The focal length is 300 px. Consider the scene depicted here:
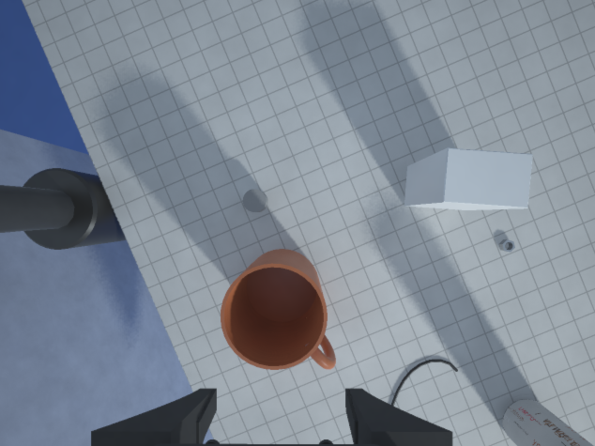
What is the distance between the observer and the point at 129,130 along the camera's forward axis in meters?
0.340

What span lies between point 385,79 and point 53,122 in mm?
1486

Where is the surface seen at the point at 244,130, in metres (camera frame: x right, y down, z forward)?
(-0.060, -0.105, 0.339)

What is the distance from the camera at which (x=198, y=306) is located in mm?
345

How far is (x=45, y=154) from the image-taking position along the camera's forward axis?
0.779m

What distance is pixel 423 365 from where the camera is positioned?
1.125ft

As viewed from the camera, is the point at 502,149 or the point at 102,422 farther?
the point at 102,422

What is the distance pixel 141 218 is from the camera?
343 millimetres

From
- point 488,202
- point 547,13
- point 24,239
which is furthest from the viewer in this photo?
point 24,239

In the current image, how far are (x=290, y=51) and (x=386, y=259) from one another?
0.857 feet

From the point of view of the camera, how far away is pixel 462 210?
338 millimetres

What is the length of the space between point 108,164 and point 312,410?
37.1cm

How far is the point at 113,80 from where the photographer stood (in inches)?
13.35

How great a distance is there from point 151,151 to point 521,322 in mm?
469

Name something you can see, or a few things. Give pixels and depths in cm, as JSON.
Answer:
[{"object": "cylinder", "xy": [255, 201], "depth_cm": 32.0}, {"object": "nut", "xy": [510, 247], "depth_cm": 33.5}, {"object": "box", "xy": [469, 180], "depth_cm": 24.4}, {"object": "mug", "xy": [277, 313], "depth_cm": 34.0}]

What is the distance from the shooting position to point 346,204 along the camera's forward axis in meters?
0.339

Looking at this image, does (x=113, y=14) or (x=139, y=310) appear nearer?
(x=113, y=14)

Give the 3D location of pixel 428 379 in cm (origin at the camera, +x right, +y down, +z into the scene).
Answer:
(15.3, 18.2, 34.3)
